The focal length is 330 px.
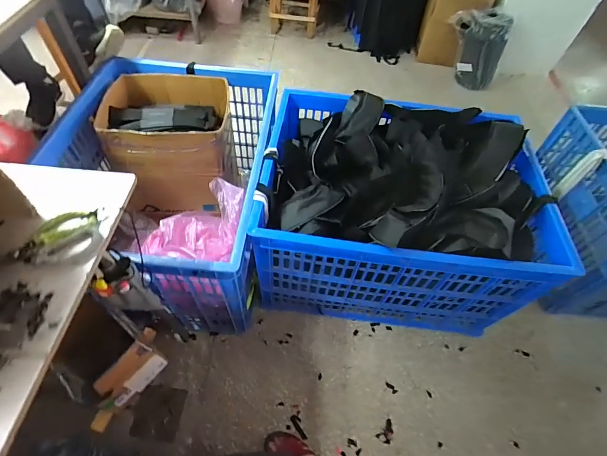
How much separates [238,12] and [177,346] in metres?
2.113

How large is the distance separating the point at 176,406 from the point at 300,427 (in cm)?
37.1

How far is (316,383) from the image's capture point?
108.3 cm

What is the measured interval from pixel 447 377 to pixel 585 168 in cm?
81.9

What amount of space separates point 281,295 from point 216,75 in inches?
32.64

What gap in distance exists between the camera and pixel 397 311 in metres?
1.127

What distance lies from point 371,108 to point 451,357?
0.898m

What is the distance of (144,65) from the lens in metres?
1.203

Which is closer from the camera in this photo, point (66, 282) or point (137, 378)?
point (66, 282)

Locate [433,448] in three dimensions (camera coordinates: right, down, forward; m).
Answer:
(0.386, 0.655, 0.994)

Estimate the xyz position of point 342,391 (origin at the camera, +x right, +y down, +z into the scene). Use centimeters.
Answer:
(12.7, 52.8, 108.1)

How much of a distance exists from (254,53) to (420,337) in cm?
190.4

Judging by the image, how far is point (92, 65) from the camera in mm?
1168

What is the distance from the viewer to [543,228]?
0.934 meters

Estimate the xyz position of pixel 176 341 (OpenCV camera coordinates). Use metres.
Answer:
(-0.433, 0.387, 1.138)

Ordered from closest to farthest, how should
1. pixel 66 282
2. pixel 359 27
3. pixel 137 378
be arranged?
pixel 66 282, pixel 137 378, pixel 359 27

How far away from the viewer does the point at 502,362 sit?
121.8 centimetres

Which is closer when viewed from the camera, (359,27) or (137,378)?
(137,378)

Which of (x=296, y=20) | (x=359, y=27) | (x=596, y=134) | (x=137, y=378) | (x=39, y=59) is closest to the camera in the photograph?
(x=137, y=378)

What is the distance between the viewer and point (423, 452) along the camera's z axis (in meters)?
0.985

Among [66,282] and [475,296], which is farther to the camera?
[475,296]

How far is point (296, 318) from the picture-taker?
46.96 inches

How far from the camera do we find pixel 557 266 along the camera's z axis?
2.869 feet
